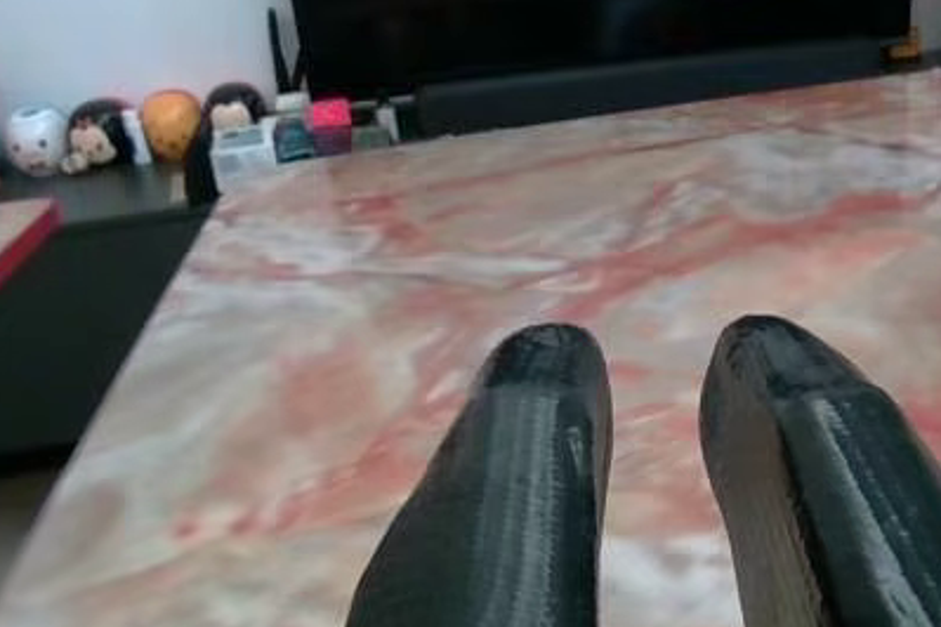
- the plush toy at (97, 135) depth from viewpoint: 1.54 m
- the plush toy at (97, 135) - width: 0.09 m
